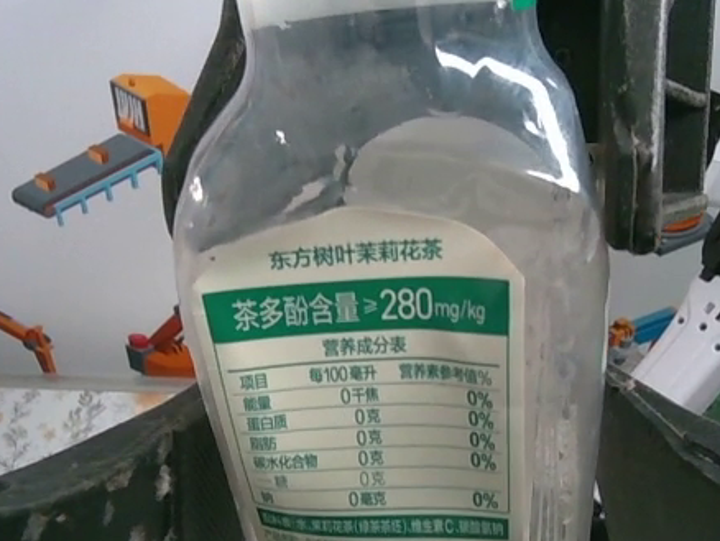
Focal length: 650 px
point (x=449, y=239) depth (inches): 3.3
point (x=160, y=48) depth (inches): 24.8
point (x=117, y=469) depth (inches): 3.3
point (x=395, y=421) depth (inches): 3.7
